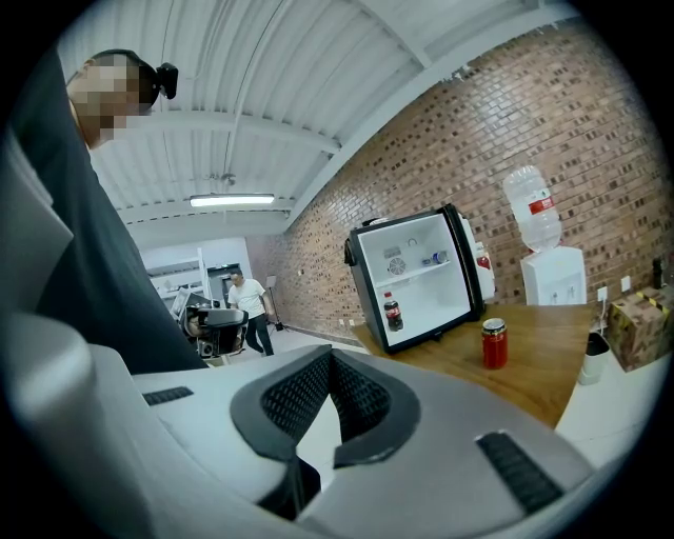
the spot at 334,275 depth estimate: 252.8 cm
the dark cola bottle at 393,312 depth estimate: 62.1 cm
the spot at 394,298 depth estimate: 76.4 cm
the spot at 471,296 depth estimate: 54.5 cm
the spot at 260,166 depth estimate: 202.6 cm
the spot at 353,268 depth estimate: 79.3 cm
